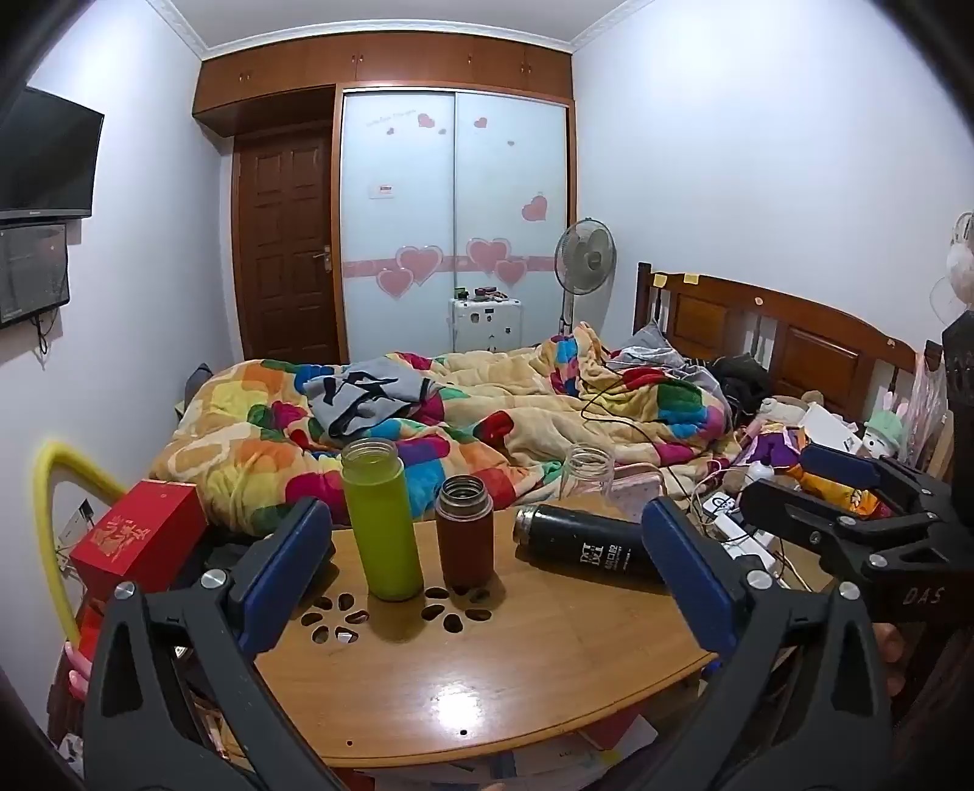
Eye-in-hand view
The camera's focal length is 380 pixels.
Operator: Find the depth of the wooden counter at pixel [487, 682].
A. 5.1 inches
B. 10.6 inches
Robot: B
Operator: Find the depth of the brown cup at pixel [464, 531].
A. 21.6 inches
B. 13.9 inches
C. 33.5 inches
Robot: B
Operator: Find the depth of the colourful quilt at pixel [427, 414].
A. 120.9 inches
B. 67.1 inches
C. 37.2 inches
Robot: C
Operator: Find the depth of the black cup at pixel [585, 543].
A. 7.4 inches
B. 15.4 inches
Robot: B
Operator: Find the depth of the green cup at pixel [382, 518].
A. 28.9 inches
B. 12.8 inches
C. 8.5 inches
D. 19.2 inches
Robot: B
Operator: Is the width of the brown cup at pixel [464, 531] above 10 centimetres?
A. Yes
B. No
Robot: B
